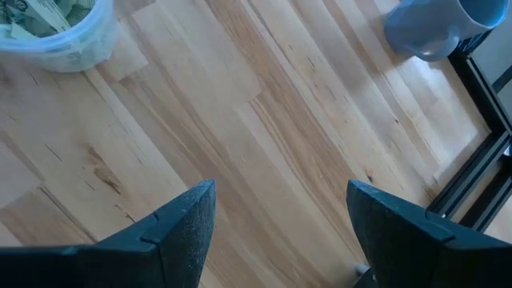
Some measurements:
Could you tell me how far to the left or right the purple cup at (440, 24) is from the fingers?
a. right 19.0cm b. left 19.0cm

a. right 19.0cm

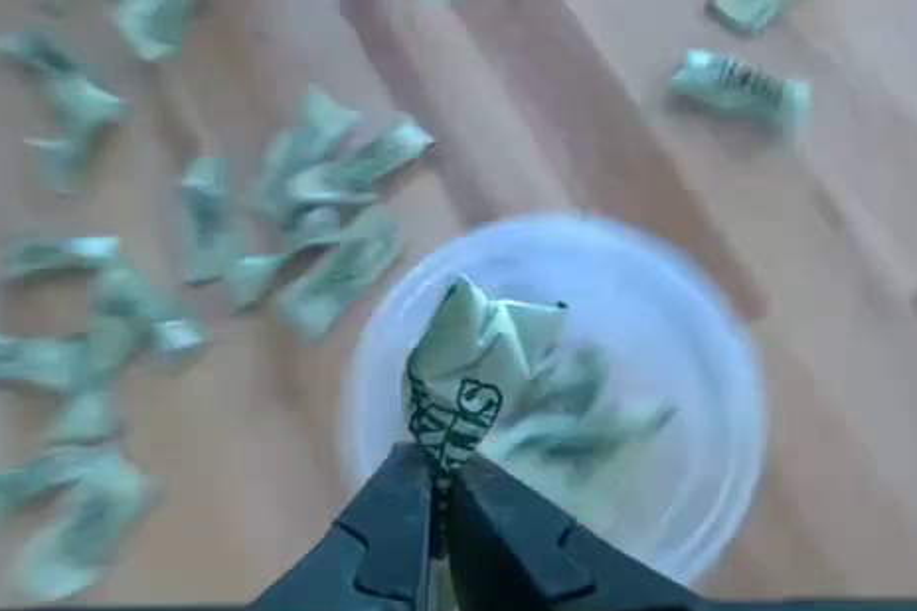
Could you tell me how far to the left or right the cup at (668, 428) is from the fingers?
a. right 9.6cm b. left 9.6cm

a. right 9.6cm

